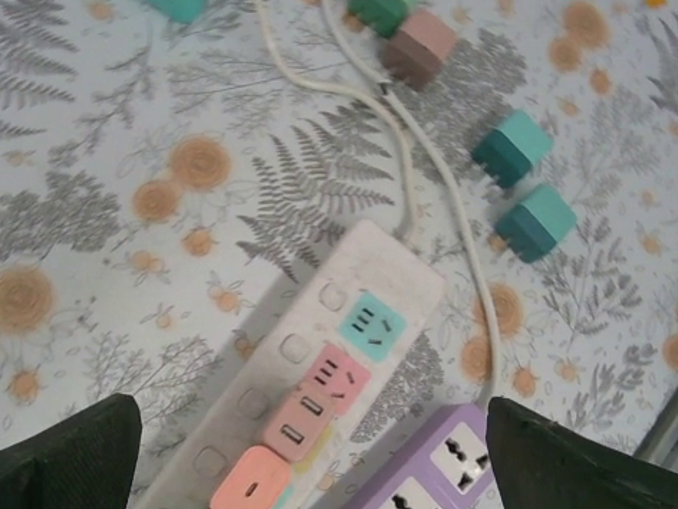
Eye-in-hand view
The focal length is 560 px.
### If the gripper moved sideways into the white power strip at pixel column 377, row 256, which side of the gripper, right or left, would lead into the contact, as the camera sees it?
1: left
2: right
2: right

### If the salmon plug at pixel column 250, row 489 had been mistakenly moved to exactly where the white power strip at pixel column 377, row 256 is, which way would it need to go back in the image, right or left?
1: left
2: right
1: left

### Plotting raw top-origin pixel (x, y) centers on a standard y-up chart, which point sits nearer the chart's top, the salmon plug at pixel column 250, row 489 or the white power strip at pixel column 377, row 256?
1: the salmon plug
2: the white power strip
1: the salmon plug

